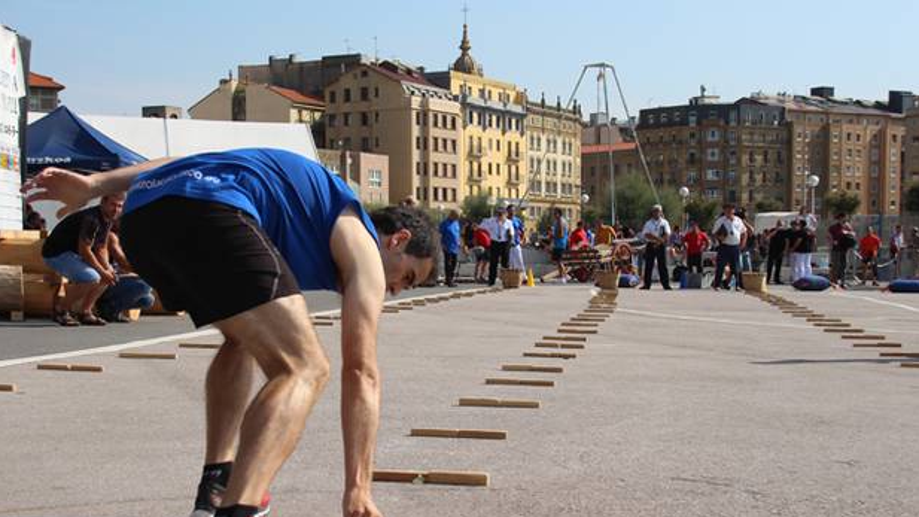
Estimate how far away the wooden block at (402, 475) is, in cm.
539.5
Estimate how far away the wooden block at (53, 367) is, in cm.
969.9
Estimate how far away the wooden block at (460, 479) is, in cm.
534.0
